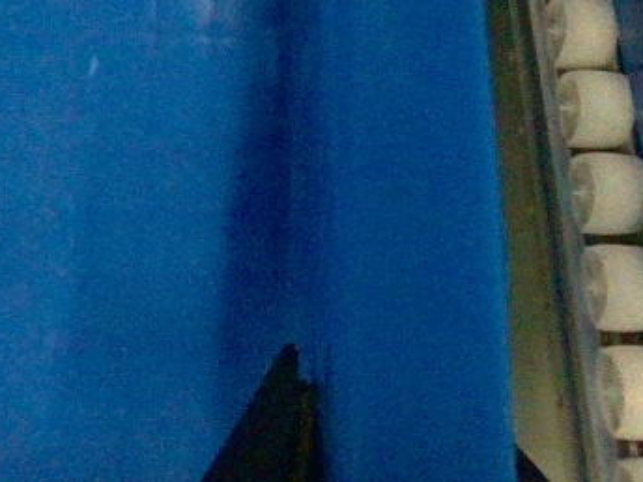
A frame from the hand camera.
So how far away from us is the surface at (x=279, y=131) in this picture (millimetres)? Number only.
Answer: 257
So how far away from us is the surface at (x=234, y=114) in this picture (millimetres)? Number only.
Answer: 248
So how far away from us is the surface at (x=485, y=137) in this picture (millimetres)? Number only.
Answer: 72
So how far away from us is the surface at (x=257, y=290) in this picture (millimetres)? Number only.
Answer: 241
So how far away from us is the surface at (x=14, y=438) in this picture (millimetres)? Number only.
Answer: 211
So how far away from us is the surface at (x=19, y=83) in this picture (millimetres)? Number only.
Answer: 235
